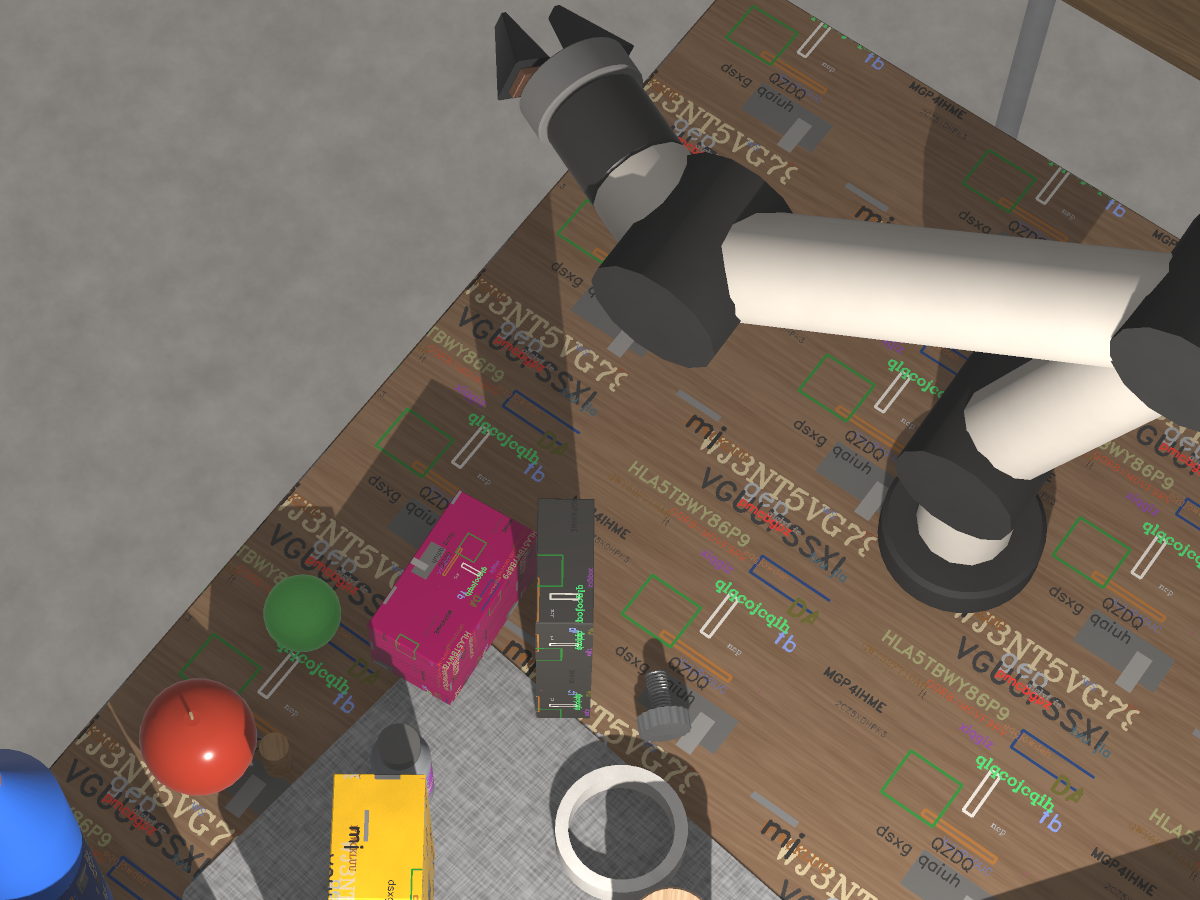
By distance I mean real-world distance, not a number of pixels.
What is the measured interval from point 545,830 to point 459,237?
4.571ft

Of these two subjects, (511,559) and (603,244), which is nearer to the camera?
(511,559)

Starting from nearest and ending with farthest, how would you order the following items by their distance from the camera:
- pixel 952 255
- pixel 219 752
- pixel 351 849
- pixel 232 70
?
pixel 952 255
pixel 351 849
pixel 219 752
pixel 232 70

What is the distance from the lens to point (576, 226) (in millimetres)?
2240

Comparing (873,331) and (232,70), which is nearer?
(873,331)

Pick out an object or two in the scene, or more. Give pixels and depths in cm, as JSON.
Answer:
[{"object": "cylinder", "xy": [276, 755], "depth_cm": 200.4}]

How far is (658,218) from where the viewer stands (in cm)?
177.5

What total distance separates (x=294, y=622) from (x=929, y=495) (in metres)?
0.466

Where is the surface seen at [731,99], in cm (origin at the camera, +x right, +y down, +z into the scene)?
(10.7, -28.6, 229.4)

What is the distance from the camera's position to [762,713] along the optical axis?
2.064 metres

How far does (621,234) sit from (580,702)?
15.36 inches

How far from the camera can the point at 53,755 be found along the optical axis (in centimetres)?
301.9

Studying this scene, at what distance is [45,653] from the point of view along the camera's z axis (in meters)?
3.070

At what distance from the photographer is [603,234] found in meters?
2.237

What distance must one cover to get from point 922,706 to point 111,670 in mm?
1259

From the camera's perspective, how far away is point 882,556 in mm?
2112

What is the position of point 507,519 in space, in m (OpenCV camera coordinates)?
(-0.067, 0.051, 2.046)

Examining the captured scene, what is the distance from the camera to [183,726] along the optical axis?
6.468 feet
